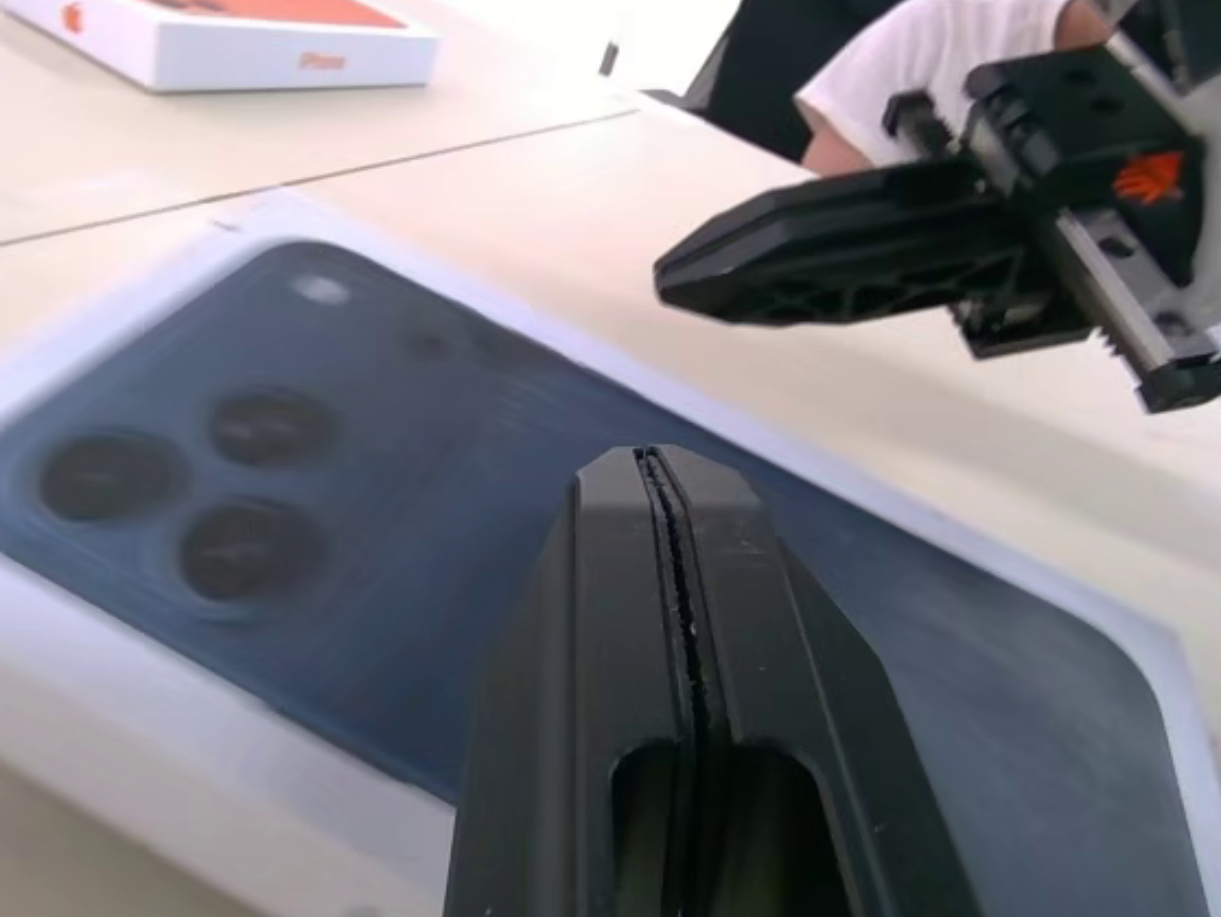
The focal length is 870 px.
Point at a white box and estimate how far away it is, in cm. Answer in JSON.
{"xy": [167, 22], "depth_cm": 32.0}
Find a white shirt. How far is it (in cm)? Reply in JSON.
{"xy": [937, 36], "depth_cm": 91.7}
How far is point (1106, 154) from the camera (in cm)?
16.3
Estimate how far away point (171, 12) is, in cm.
32.8
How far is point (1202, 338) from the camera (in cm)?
14.8
